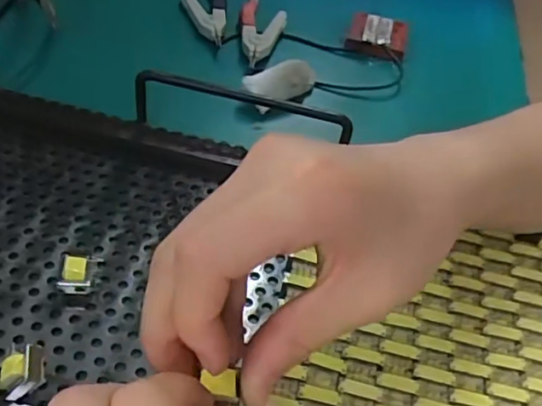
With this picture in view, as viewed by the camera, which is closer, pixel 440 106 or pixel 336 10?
pixel 336 10

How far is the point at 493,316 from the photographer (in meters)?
0.302

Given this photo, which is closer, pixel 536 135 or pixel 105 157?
pixel 536 135

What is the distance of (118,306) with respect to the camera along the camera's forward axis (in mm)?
292

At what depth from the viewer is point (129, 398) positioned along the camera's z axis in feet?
0.487

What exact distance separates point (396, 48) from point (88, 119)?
0.865 ft

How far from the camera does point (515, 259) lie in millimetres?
328

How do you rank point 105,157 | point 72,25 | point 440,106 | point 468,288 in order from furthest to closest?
point 440,106 → point 72,25 → point 105,157 → point 468,288

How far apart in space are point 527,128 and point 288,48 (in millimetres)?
235

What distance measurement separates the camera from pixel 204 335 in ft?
0.587

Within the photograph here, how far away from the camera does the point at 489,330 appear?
0.296 metres

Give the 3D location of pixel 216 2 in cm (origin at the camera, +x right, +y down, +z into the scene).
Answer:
(-4.7, -17.3, 49.9)

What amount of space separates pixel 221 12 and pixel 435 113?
0.394 m

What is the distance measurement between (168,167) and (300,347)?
187 millimetres

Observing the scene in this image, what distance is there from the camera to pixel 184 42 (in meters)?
0.528

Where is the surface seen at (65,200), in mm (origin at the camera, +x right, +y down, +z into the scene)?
(-119, -1, 331)

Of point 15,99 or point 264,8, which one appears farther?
point 264,8

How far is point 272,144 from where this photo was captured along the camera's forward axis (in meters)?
0.196

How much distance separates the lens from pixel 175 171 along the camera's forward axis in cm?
35.7

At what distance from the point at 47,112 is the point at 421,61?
1.595 feet

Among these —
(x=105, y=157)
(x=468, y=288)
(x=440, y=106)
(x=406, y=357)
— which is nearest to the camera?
(x=406, y=357)

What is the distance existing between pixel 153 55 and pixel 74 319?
32.1cm

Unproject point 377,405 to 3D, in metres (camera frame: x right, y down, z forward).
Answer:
(0.047, 0.091, 0.261)
